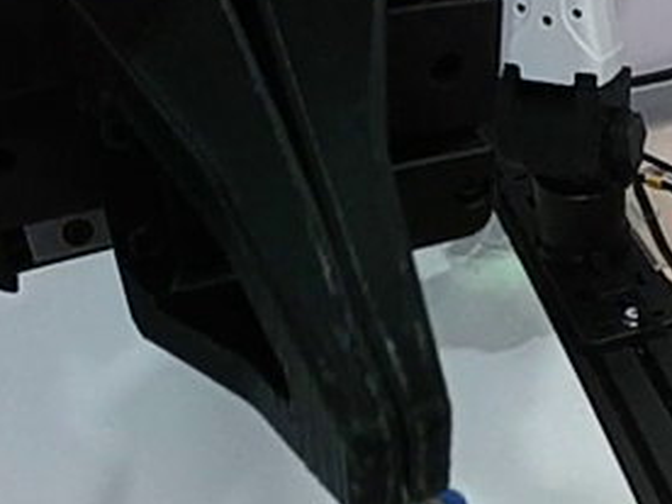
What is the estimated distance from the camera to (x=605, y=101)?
0.46 meters

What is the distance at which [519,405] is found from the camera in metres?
0.49

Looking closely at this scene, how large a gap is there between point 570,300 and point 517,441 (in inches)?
4.42

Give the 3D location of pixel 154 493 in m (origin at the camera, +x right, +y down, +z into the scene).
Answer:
(-0.112, 0.149, 0.495)

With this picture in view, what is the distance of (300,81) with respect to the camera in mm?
98

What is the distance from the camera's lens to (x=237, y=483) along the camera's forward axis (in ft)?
1.60

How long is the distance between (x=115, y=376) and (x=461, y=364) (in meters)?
0.25

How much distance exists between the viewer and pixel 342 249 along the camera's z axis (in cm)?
8.6

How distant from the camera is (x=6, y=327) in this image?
663 mm

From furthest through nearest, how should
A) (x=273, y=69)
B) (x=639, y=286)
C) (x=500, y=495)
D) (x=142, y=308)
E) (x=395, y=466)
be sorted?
1. (x=639, y=286)
2. (x=500, y=495)
3. (x=142, y=308)
4. (x=273, y=69)
5. (x=395, y=466)

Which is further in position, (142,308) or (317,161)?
(142,308)

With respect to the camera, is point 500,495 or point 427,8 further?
point 500,495

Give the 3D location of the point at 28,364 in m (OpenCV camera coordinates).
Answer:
(-0.240, 0.087, 0.618)

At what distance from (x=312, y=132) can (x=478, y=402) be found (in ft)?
1.40

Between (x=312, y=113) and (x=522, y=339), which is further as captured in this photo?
(x=522, y=339)

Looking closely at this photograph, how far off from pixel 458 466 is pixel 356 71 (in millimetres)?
398

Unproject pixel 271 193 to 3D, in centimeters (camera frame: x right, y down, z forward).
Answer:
(-0.7, -0.6, 9.0)

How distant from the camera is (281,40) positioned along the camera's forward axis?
0.10 m

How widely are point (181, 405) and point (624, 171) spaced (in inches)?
12.78

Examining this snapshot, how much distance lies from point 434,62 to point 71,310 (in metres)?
0.57

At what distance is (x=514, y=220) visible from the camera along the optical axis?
2.029 feet

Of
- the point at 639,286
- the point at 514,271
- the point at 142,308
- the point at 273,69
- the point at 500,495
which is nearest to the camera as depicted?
the point at 273,69

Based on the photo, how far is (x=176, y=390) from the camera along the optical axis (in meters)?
0.56
